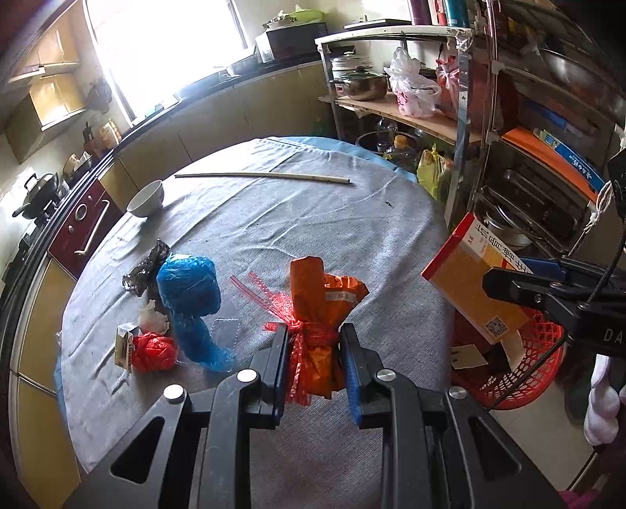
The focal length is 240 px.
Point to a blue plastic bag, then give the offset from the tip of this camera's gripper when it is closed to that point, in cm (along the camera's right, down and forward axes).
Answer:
(187, 297), offset (-11.4, -0.9, 6.9)

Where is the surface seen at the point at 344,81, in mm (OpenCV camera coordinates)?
(125, -733, 722)

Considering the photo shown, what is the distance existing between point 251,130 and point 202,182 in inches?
41.06

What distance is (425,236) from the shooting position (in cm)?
27.6

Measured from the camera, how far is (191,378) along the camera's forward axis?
23.6cm

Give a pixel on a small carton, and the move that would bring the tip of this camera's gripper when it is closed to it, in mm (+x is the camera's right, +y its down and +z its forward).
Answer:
(123, 345), offset (-204, 47, 61)

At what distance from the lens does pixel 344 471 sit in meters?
0.15

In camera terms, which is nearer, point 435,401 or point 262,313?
point 435,401

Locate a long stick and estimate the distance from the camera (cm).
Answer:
(279,175), 44.4 cm

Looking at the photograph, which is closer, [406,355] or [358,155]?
[406,355]

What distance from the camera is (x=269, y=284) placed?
295mm

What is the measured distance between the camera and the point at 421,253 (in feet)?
0.87

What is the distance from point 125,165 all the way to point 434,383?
5.813 ft

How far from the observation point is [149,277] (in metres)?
0.28

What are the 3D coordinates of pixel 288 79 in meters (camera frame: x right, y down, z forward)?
(-0.151, -1.192, 1.163)

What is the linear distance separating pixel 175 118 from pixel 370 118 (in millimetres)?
1136

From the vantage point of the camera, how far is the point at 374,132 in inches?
39.85

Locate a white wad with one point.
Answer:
(153, 319)

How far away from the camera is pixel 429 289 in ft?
0.78

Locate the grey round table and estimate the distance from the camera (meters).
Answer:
(273, 219), 0.369 meters

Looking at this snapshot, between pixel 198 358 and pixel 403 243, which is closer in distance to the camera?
pixel 198 358

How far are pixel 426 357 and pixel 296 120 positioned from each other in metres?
1.61

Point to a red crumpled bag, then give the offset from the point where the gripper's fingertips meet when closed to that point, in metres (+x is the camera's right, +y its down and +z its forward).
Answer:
[155, 352], offset (-0.176, 0.059, 0.086)
